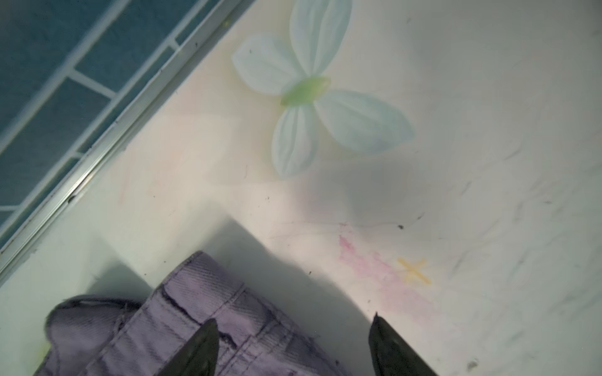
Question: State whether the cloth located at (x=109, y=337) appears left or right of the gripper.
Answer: left

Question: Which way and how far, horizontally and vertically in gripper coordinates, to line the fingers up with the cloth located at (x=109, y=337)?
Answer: left 109 millimetres, down 36 millimetres

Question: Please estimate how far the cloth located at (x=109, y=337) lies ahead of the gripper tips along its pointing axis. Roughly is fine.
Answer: 13 millimetres

